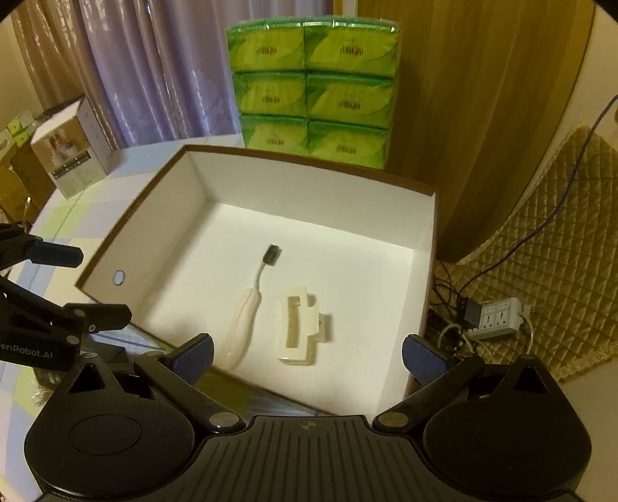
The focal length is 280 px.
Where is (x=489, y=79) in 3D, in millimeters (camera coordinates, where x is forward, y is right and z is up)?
(392, 357, 369)

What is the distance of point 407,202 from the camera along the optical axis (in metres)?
0.319

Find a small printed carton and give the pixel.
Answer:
[67, 154]

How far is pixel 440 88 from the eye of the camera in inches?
17.10

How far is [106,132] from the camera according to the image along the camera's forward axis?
1259mm

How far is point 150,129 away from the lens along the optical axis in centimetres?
134.9

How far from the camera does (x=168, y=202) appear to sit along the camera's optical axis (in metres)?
0.369

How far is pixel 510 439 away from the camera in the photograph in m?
0.043

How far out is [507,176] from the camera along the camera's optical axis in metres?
0.590

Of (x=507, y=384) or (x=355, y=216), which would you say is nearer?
(x=507, y=384)

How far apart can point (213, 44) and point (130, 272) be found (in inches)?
50.49

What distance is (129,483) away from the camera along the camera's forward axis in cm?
3.3

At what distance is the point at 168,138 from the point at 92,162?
1080mm

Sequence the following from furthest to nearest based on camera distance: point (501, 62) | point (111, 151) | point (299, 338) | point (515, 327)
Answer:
point (111, 151) > point (515, 327) > point (501, 62) > point (299, 338)

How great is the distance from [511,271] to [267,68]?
692 millimetres

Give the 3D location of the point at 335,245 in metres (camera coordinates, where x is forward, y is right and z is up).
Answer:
(0.395, 0.039, 0.030)

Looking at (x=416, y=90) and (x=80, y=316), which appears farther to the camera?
(x=416, y=90)

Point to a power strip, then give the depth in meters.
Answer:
[498, 316], 0.541 meters

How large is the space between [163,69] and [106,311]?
145.9 cm
